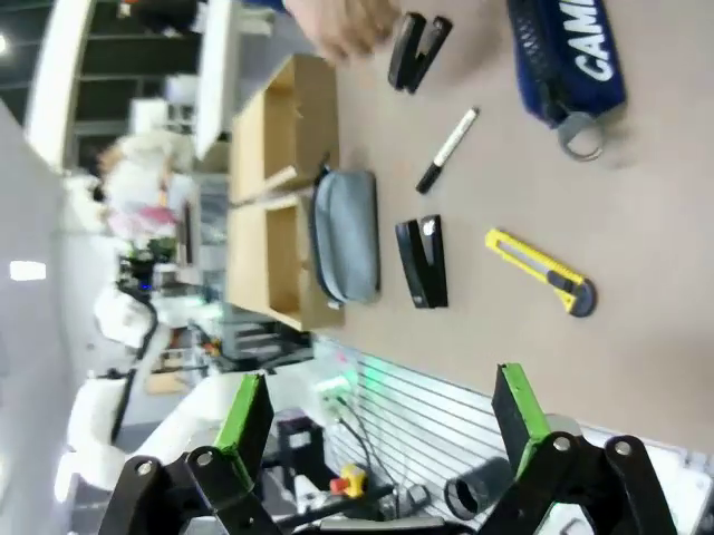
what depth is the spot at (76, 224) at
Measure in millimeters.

4368 mm, roughly.

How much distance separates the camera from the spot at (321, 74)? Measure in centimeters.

70.3 cm or so.

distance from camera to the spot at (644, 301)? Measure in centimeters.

Roughly 28.7 cm from the viewpoint.

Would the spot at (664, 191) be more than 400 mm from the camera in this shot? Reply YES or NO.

NO

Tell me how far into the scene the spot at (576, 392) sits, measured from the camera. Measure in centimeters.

The camera is 35.0 cm from the spot at (576, 392).

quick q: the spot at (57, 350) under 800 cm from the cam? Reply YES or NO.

YES

